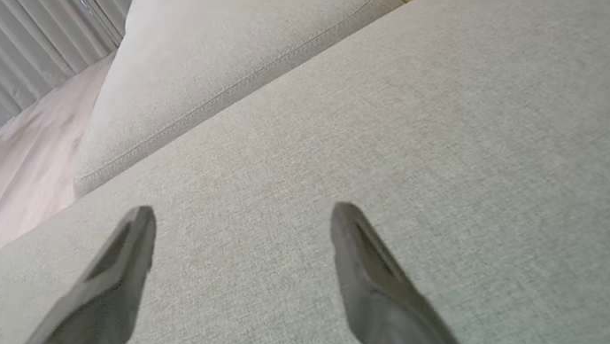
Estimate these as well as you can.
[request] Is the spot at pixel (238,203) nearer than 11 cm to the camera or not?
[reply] no
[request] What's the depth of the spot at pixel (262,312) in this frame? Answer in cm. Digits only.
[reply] 20.2
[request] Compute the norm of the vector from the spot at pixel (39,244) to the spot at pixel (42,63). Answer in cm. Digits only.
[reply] 364.3
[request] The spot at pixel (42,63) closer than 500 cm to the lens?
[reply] yes
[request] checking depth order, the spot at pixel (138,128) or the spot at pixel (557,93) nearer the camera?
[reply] spot at pixel (557,93)
